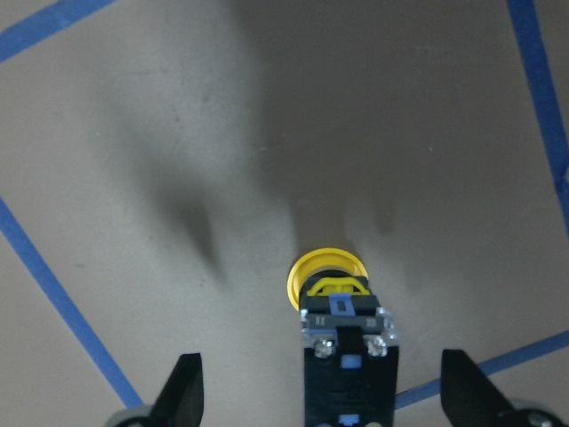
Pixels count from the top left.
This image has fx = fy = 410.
In this image, the depth of point 294,181 is roughly 18.6 centimeters.
The estimated depth of point 441,14 from the camera is 16.6 centimeters.
From point 113,229 to point 194,266 it is 4.1 centimeters.
Point 194,266 appears at a camera distance of 19.8 centimeters.
